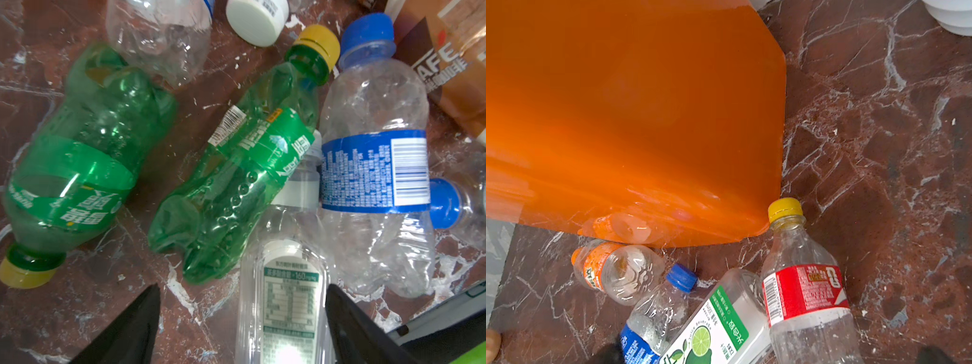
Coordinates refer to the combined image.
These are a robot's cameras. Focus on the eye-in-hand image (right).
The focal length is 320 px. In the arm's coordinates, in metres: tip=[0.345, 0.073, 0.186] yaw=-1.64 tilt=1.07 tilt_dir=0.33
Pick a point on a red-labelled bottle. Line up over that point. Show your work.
Red-labelled bottle: pixel (804, 299)
Going straight down, the gripper lands at: (907, 353)
Offset right in the picture ~ -0.047 m
Offset up in the picture ~ 0.032 m
Picture right, in the arm's axes = (cos(yaw), sin(yaw)) = (cos(-1.64), sin(-1.64)) = (-0.069, -0.998)
Picture up, in the arm's axes = (-sin(yaw), cos(yaw)) = (0.998, -0.069)
Move = offset right * picture right + offset up * picture up = -0.047 * (-0.069, -0.998) + 0.032 * (0.998, -0.069) = (0.035, 0.045) m
New position = tip + move = (0.345, 0.073) + (0.035, 0.045) = (0.380, 0.118) m
Length of the move = sqrt(0.035**2 + 0.045**2) = 0.057 m
Lined up already (within 0.02 m)? 0.057 >= 0.02, so no
